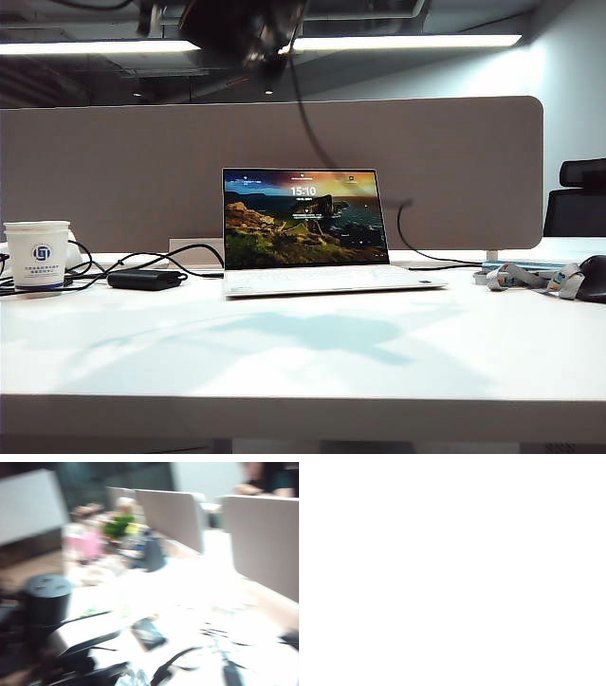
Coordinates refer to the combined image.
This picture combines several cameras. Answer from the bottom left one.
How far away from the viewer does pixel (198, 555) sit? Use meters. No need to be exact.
1.41
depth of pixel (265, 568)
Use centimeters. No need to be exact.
87
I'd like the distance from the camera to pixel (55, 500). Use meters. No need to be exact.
4.14
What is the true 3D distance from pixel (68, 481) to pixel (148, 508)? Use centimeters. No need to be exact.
328
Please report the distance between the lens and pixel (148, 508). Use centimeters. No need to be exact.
211
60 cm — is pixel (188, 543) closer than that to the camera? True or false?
False
